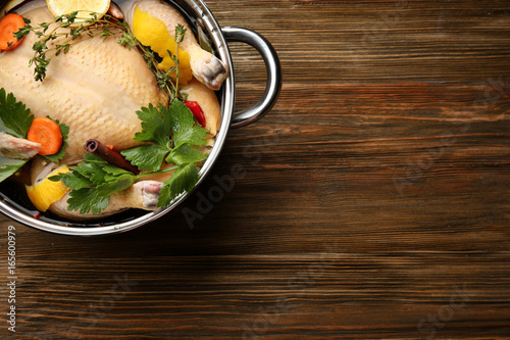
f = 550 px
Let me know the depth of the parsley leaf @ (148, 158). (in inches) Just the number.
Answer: 18.0
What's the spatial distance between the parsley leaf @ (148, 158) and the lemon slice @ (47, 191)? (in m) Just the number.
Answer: 0.090
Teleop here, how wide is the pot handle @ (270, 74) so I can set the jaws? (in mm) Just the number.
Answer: 71
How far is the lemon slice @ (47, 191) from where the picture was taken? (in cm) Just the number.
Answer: 46.4
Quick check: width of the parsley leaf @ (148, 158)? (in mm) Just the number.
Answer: 79
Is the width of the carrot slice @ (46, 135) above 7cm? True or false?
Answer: False
